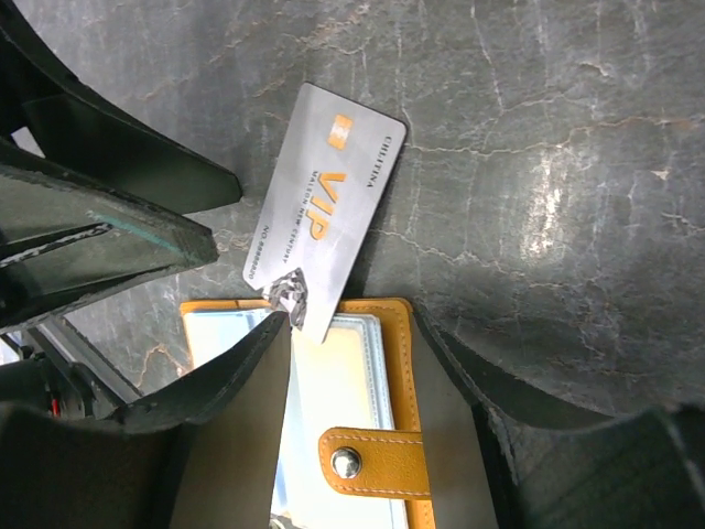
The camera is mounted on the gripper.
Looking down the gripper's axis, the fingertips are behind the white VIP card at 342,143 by 58 mm.
